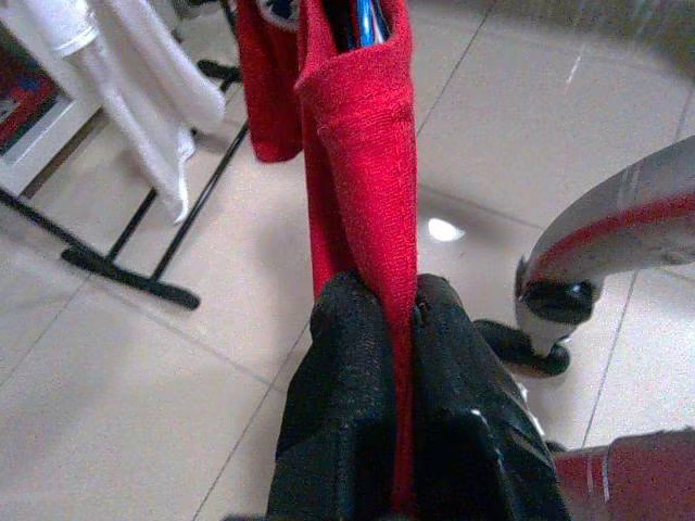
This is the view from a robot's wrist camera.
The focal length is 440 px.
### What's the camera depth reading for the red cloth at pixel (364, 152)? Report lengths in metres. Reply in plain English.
Its depth is about 0.073 m.

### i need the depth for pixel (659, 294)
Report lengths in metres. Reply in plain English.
Close to 0.828 m.

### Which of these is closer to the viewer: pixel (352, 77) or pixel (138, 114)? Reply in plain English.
It looks like pixel (352, 77) is nearer.

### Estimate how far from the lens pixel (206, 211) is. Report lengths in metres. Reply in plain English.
Estimated at 1.032 m.

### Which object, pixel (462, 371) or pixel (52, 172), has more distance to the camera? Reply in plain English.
Pixel (52, 172) is farther.

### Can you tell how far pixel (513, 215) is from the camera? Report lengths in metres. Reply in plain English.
It's about 0.942 m away.

